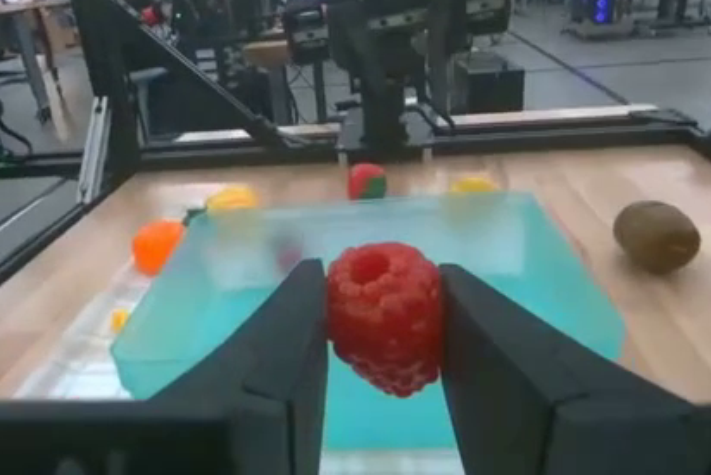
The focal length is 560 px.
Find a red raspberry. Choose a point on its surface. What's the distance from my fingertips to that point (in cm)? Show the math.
Where the fingertips would meet: at (379, 307), depth ≈ 10.9 cm
Red raspberry: at (383, 278), depth ≈ 9.6 cm
Forward = object depth - fingertip depth = 9.6 - 10.9 = -1.3 cm
Right of the fingertips ≈ 0.0 cm
Down from the fingertips ≈ -0.7 cm
Distance = √(forward² + right² + down²) = √((-1.3)² + 0.0² + (-0.7)²) = 1.5 cm
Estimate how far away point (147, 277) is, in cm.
48.6
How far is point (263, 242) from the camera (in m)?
0.450
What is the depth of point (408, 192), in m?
0.624
